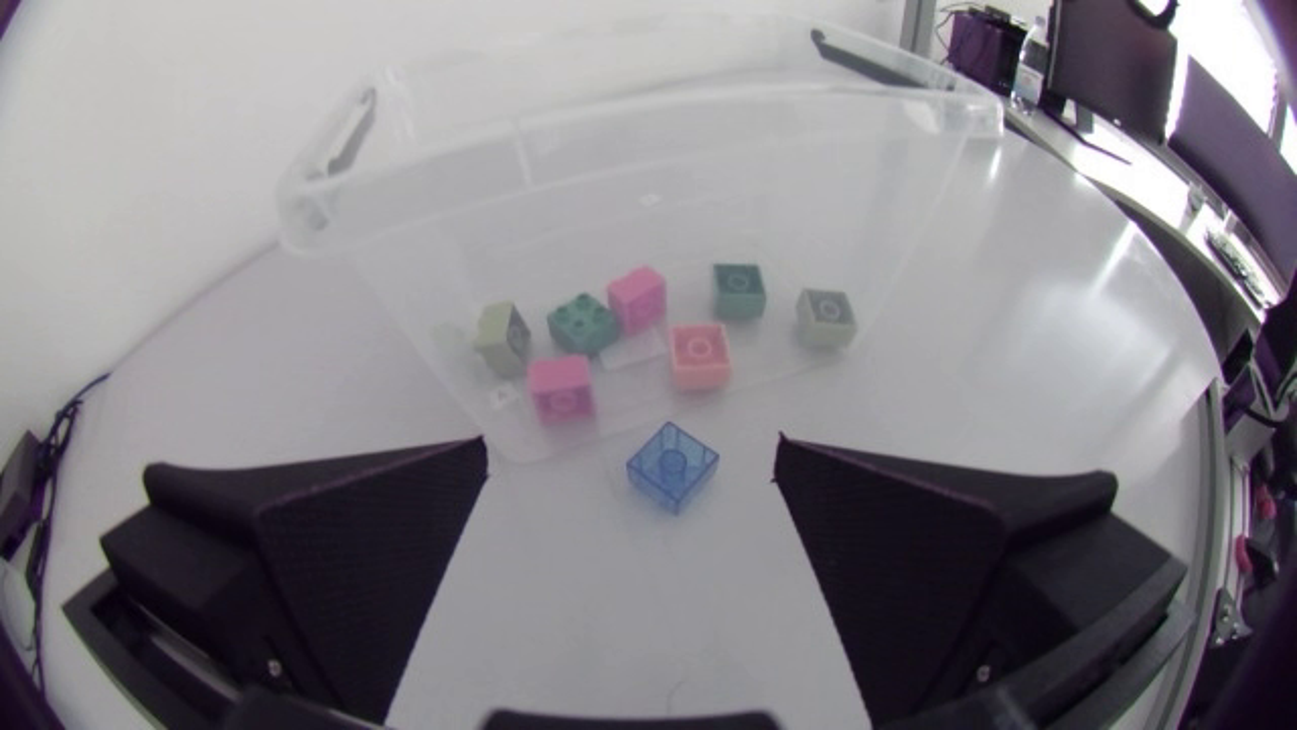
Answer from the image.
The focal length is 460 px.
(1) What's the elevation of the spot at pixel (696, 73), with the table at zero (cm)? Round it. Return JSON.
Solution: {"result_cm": 14}
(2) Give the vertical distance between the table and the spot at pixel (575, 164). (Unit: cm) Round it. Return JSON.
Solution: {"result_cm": 17}
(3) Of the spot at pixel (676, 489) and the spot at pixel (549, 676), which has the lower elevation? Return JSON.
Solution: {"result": "spot at pixel (549, 676)"}
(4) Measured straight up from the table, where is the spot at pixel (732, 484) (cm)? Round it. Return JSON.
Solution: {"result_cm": 0}
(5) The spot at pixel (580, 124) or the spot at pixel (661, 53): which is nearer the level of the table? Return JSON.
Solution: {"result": "spot at pixel (661, 53)"}
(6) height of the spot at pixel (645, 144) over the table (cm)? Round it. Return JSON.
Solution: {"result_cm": 17}
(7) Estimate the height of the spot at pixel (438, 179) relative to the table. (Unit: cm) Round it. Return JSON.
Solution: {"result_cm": 17}
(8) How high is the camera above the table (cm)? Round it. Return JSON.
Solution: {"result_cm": 22}
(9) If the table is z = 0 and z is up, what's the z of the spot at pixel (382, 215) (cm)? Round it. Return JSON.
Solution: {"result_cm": 17}
